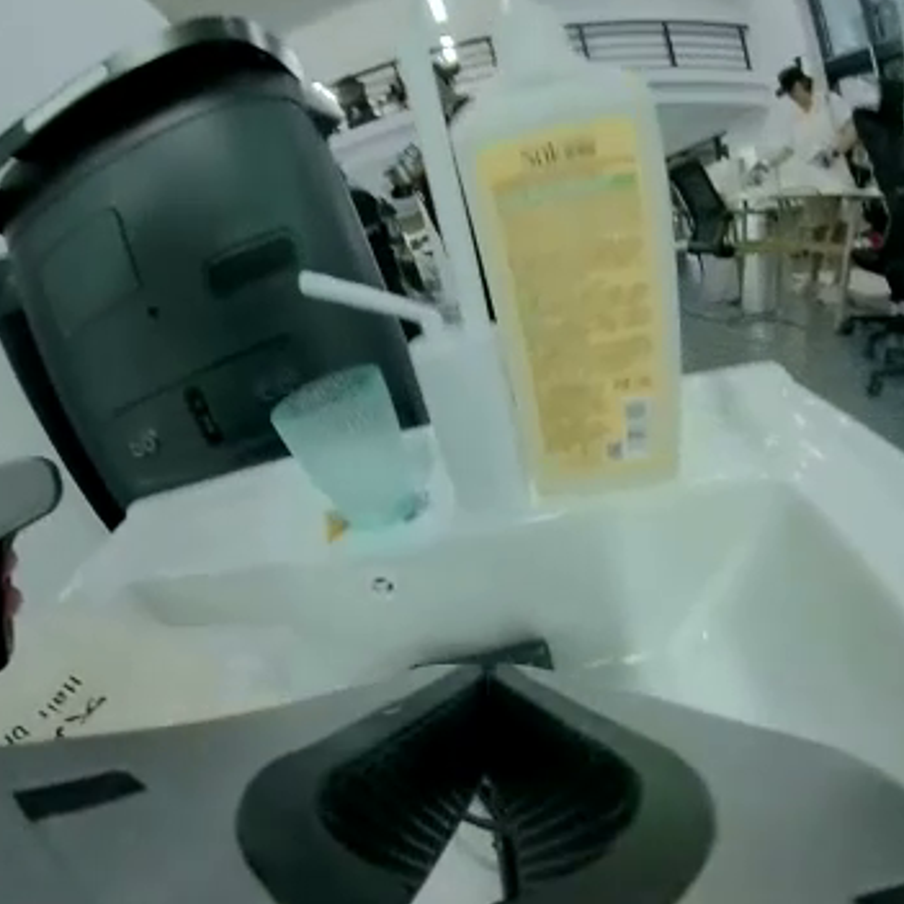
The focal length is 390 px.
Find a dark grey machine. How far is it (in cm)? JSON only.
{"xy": [150, 356], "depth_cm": 40.3}
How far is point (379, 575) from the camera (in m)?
0.269
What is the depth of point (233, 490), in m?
0.341
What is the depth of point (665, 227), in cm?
15.3
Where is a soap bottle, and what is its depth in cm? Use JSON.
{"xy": [557, 142], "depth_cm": 13.5}
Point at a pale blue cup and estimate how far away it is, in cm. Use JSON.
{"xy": [338, 426], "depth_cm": 22.8}
